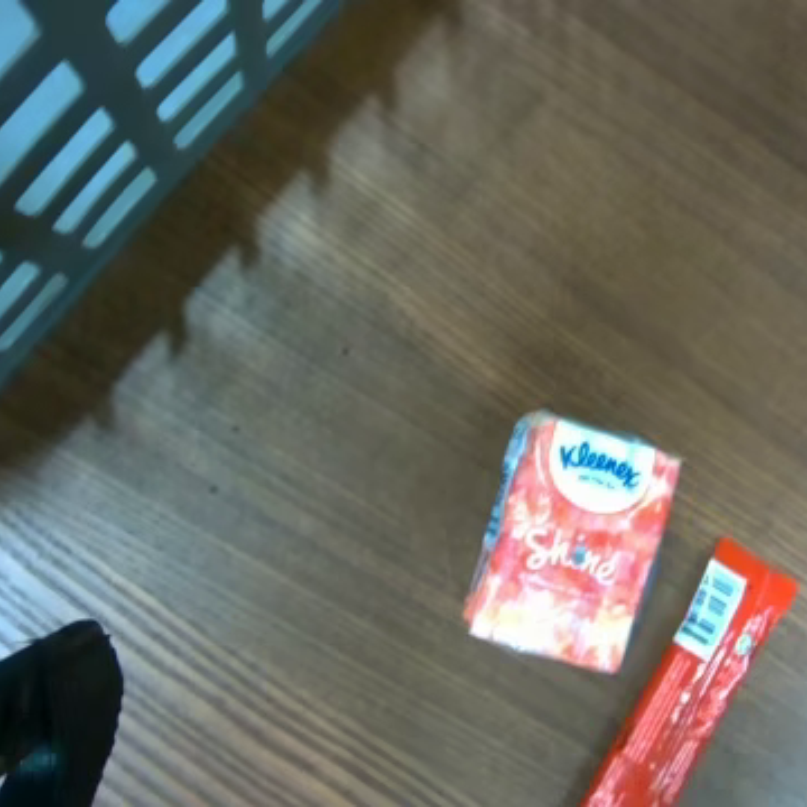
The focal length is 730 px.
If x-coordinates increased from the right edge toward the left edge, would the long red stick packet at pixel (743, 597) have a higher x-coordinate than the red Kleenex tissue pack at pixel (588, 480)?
No
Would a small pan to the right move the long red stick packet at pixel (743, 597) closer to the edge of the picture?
No
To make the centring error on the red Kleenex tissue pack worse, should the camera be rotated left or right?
Left
